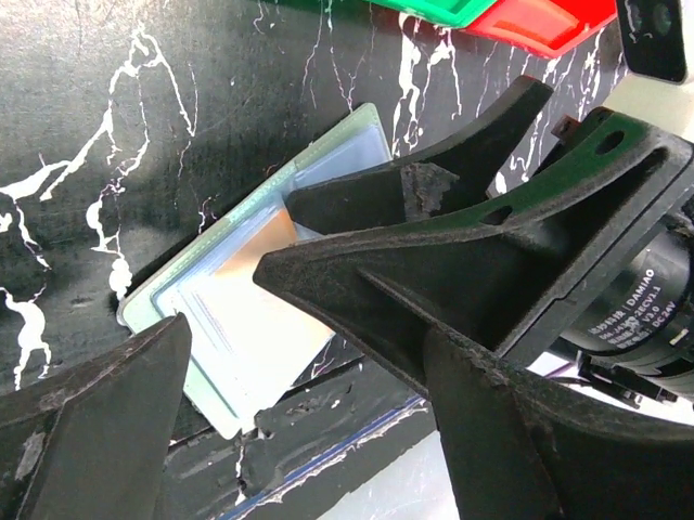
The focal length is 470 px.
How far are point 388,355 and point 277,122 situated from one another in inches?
4.39

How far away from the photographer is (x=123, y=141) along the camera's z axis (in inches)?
6.16

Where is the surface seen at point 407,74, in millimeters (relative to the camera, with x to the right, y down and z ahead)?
(32, -101, 259)

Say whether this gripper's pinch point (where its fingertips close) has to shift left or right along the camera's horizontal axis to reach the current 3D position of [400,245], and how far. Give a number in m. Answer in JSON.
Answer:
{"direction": "right", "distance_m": 0.030}

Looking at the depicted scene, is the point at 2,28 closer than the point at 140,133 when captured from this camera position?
Yes

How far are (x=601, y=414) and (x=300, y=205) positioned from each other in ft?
0.53

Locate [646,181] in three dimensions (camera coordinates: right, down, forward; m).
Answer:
(0.073, -0.019, 0.120)

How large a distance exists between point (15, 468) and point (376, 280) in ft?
0.35

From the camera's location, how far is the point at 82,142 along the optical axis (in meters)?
0.15

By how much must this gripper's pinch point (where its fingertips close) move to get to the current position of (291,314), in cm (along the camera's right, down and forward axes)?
(-1.4, 0.8, 8.5)

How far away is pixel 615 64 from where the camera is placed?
1.640 feet

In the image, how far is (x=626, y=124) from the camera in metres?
0.13

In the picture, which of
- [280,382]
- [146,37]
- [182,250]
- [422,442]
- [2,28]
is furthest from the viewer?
[422,442]

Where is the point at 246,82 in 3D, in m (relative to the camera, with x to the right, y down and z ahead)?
(-0.041, -0.071, 0.186)

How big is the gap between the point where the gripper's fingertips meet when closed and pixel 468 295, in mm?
52

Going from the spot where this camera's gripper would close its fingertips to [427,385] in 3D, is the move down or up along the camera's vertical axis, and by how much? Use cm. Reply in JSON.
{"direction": "down", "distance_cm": 2.0}

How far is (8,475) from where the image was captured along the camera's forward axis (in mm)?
58

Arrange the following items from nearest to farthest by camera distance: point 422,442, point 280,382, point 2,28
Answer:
point 2,28 < point 280,382 < point 422,442

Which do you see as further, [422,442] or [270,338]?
[422,442]

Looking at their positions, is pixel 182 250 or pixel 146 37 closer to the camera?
pixel 146 37

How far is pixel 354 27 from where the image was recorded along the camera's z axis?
22.0 centimetres

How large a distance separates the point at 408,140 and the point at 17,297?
0.21m

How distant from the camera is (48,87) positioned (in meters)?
0.14

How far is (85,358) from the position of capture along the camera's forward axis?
170 millimetres

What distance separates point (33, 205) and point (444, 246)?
129mm

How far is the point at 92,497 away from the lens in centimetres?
8.1

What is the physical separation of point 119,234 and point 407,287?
105 millimetres
